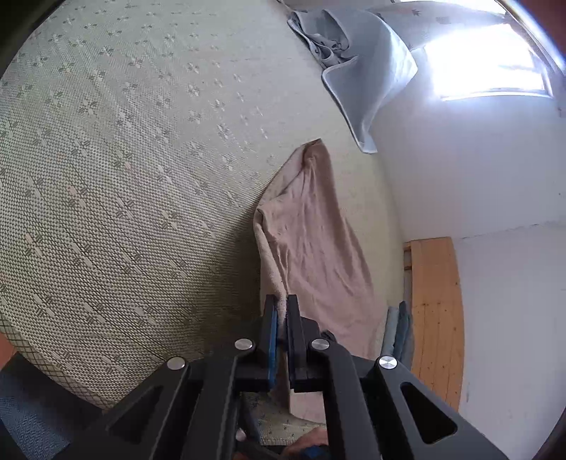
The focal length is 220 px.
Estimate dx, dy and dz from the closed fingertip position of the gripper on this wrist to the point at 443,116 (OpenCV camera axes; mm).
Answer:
(993, -802, 758)

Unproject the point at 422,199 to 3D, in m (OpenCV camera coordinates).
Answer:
(1.040, -0.313, 1.348)

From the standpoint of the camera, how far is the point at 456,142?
3.122 ft

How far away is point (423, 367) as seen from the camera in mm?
914

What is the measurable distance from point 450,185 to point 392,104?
27.96 inches

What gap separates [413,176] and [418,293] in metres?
0.811

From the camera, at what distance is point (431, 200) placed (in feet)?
4.308

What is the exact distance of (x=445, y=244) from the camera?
1.368m

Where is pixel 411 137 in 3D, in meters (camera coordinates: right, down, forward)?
(0.827, -0.663, 1.084)

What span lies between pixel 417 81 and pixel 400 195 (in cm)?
84.4

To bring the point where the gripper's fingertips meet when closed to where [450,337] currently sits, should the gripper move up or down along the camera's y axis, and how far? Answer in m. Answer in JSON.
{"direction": "down", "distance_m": 0.548}

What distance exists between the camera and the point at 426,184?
125.9 cm

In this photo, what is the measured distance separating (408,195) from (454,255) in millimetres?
602

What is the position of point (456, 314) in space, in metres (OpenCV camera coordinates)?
(1.122, 0.466, 1.006)

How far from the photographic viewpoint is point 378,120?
3.580ft

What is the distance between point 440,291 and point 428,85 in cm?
131.9

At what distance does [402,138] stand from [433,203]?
560 mm

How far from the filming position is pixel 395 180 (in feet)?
4.403

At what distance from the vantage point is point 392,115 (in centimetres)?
103.7

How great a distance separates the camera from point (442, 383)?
78.0cm
